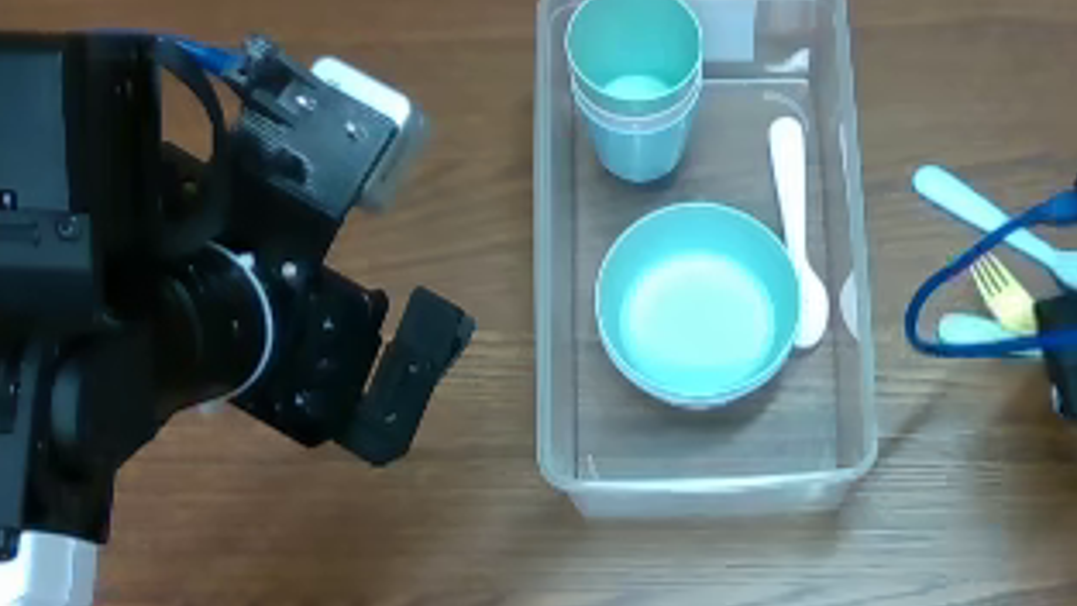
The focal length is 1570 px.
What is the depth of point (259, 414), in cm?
57.8
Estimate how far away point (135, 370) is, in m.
0.45
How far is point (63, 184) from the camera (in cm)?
44.5
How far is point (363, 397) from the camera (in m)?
0.59
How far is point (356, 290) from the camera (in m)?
0.56
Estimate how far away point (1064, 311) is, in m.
0.79
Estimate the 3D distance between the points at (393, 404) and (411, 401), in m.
0.007
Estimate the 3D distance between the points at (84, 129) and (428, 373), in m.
0.16
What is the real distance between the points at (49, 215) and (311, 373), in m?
0.14
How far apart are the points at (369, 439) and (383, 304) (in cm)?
5.6
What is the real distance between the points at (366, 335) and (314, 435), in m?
0.04
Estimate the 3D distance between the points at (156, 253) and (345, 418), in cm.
9.3
